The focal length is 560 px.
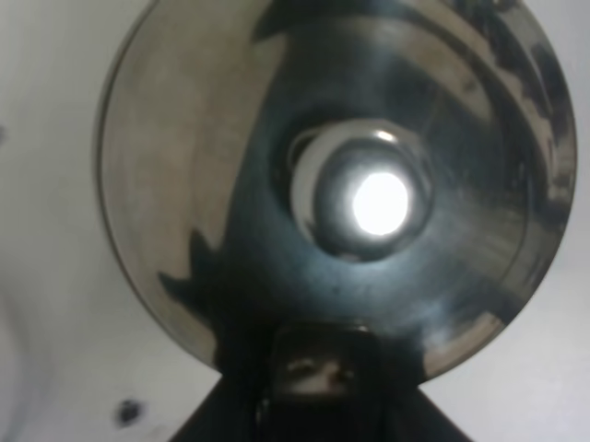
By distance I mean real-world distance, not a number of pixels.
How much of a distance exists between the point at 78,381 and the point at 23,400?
2.0 centimetres

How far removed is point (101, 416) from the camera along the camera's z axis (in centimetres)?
21.1

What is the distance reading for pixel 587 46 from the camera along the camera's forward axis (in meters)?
0.180

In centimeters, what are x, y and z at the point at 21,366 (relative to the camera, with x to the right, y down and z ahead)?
(-10.0, 5.4, 20.7)

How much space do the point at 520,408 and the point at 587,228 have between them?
6.6cm

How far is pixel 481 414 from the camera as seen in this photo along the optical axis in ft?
0.653

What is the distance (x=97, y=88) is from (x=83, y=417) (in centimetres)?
12.1

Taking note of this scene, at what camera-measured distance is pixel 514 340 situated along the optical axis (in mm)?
194

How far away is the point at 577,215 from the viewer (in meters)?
0.187

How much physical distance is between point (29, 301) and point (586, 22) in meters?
0.213

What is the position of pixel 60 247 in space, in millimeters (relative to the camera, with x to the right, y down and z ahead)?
(-86, 10, 208)

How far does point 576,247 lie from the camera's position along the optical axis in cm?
18.8

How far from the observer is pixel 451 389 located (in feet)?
0.652

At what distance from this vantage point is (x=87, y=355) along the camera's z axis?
0.209 meters
